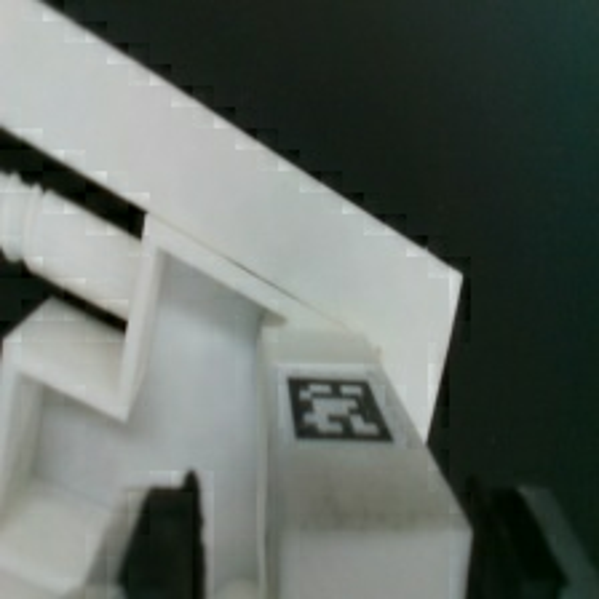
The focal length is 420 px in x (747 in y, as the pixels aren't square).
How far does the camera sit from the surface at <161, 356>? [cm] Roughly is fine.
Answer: 15
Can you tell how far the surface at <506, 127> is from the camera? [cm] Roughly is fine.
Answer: 16
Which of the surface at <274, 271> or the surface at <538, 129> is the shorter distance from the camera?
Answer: surface at <274, 271>
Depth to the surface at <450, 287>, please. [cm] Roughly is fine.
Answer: 13
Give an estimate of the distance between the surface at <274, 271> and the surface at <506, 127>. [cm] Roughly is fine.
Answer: 10
